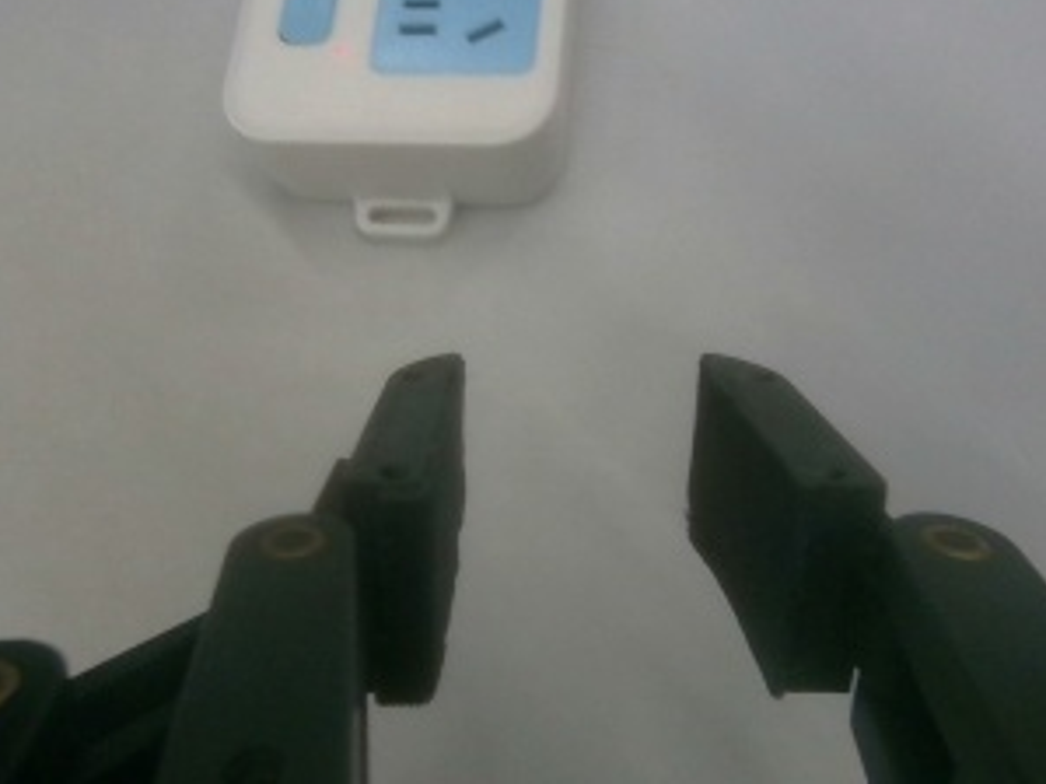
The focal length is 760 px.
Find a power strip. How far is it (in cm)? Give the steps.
Pixel: (397, 57)
Edges: (225, 91), (564, 91)
Apparent span = 564 - 225 = 339 px
Real span ~ 7.2 cm
Depth = focal length * real span / apparent span = 760 * 7.2 / 339 = 16.1 cm
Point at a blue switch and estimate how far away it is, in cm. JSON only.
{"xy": [309, 1], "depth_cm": 16.3}
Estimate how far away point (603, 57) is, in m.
0.185
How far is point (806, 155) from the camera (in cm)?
17.3
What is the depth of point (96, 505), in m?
0.169
